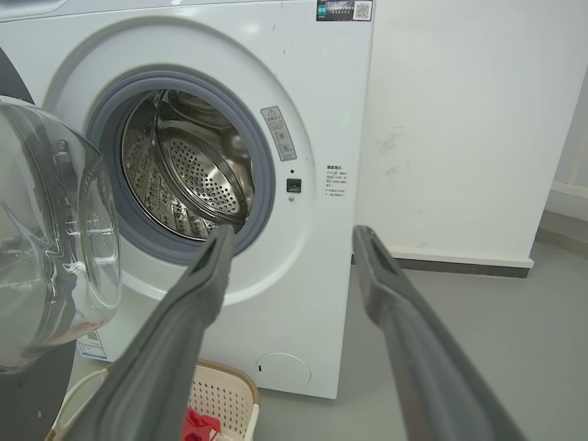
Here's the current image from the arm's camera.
Query: Tell me how far into the scene the spot at pixel [413, 231] sits, measured from the camera. (in cm) Tell me briefly.
Result: 107.7 centimetres.
Query: Give me the depth of the spot at pixel [154, 106]. (in cm) Answer in a sentence.
Result: The spot at pixel [154, 106] sits about 79.3 centimetres away.
Query: What's the camera's distance to the spot at pixel [135, 300]? (in cm) Tell me briefly.
Result: About 59.9 centimetres.
Query: What distance separates the spot at pixel [316, 342] from the camera? (in cm) Answer in a sentence.
Result: That's 57.4 centimetres.
Query: Along the viewing direction, how far away is the spot at pixel [532, 225]? (in cm) Tell me briefly.
Result: Looks like 102.1 centimetres.
Query: Using depth, how far is the spot at pixel [532, 225] from the spot at pixel [135, 300]? (in cm) Tell me briefly.
Result: 121.6 centimetres
Query: Okay, the spot at pixel [315, 30] versus the spot at pixel [572, 134]: which one's closer to the camera? Tell me briefly.
Result: the spot at pixel [315, 30]
